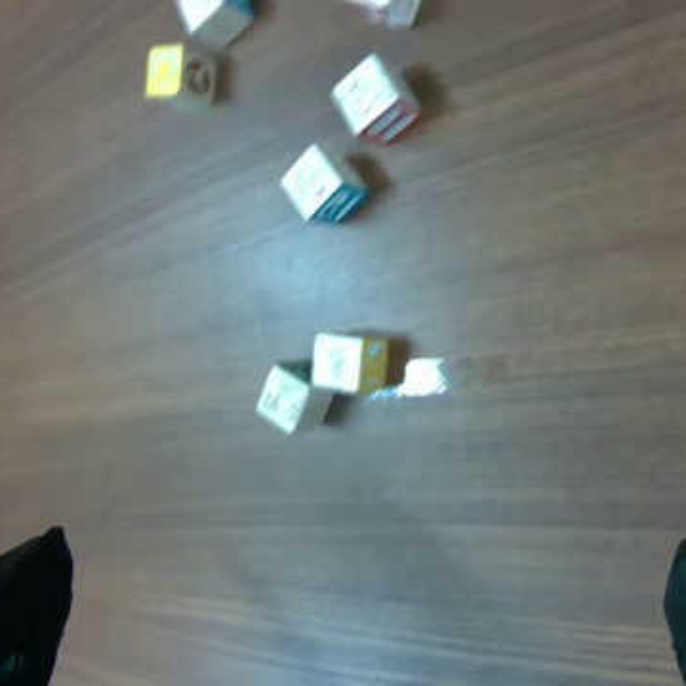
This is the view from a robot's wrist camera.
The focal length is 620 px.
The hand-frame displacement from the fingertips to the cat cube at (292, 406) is 45mm left, 108mm down and 231mm forward.
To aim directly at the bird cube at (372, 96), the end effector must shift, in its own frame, up.
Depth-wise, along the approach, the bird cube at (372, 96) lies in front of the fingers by 269mm.
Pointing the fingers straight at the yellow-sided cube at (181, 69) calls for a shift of 119mm left and 66mm up.
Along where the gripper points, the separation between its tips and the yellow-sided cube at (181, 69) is 346mm.
